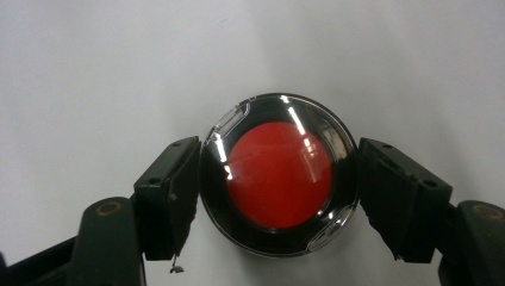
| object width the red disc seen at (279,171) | 0.034 metres |
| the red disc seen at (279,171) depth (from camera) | 0.085 metres |
